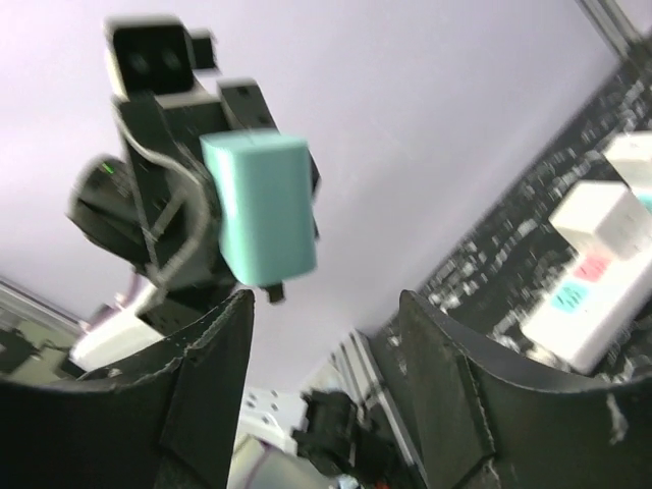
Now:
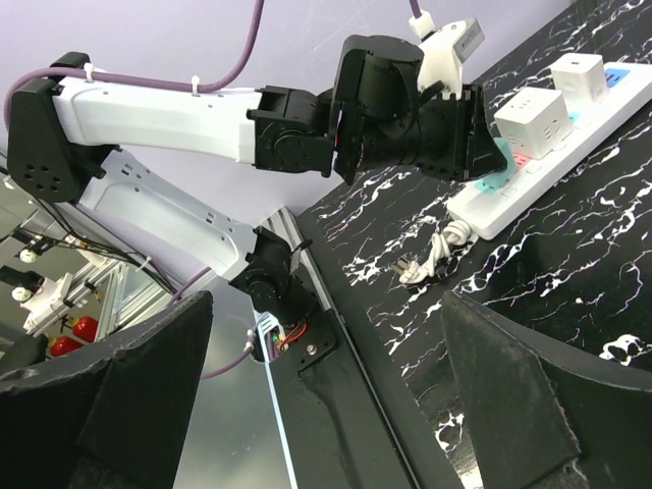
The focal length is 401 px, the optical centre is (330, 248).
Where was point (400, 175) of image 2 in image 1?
[466, 287]
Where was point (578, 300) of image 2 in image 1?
out of view
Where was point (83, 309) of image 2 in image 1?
hidden
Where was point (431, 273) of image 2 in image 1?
hidden
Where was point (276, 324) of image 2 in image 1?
[357, 483]
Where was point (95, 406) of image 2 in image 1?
on the gripper
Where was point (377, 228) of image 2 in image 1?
hidden
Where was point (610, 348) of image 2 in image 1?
out of view
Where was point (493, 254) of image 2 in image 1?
hidden
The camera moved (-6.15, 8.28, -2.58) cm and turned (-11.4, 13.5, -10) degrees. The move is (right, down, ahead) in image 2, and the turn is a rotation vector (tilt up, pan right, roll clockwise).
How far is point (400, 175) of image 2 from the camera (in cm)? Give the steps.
In image 1: (466, 287)
Lens distortion: small
Without the rotation = (466, 287) rotated by (11.4, -13.5, 10) degrees = (365, 221)
Shift in y = 221 − 175 = 46 px
Pixels from centre = 221 − 248 = -27 px
Depth = (focal length × move down − pixels from centre × move ahead) / shift = (401 × 8.28 − (-27) × (-2.58)) / 46 = (3320.28 − 69.66) / 46 = 3250.62 / 46 = 70.7 cm
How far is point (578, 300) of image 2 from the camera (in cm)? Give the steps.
In image 1: out of view, so can't triangulate
Depth ≈ 39.9 cm
